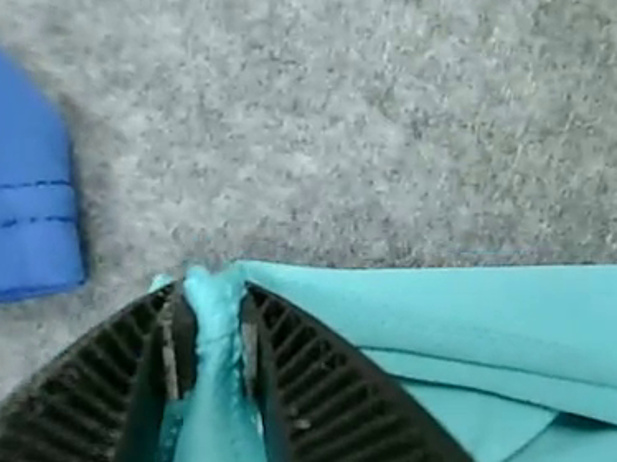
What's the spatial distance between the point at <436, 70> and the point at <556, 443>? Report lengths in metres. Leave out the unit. 0.069
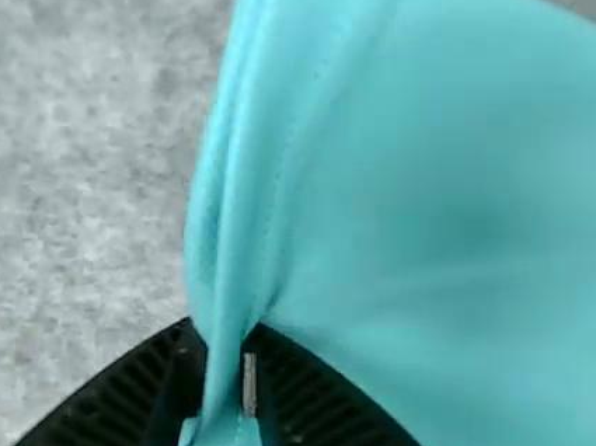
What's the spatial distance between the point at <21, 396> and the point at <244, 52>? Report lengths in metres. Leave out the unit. 0.089
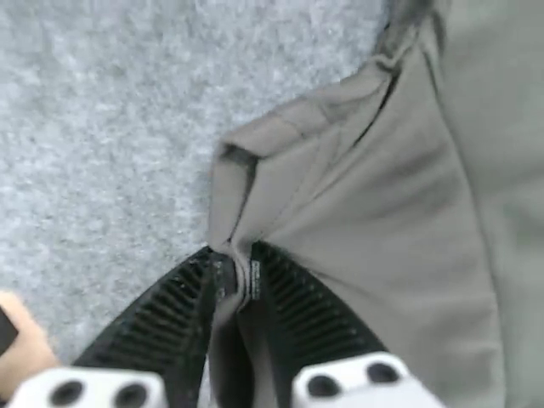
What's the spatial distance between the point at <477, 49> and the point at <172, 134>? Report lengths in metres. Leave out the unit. 0.082
